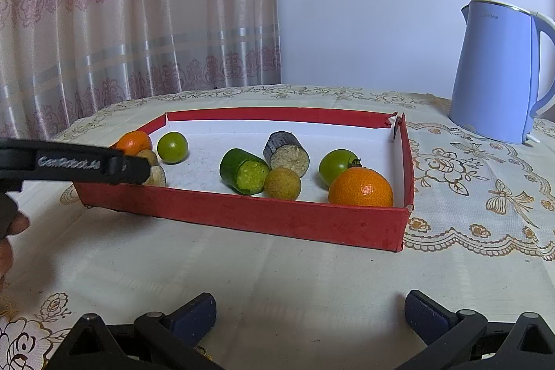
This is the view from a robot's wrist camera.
If this photo were mirrored horizontally, would the green tomato at 173,144 appear to the left or right of the blue kettle at 495,101?
A. right
B. left
A. right
In a nearest-first ordering of the green tomato at 173,144 and the bigger orange at 356,186 by distance from the camera, would placing the bigger orange at 356,186 first be wrong or correct?
A. wrong
B. correct
B. correct
If depth keying removed only the more distant of the bigger orange at 356,186 and the blue kettle at 495,101, would the blue kettle at 495,101 disappear from the picture?
A. yes
B. no
A. yes
Which has less clearance from the photo's bottom edge, the bigger orange at 356,186 or the blue kettle at 495,101?
A. the bigger orange
B. the blue kettle
A. the bigger orange
Would denying that the blue kettle at 495,101 is to the left of the green tomato at 173,144 be a mistake?
A. no
B. yes
A. no
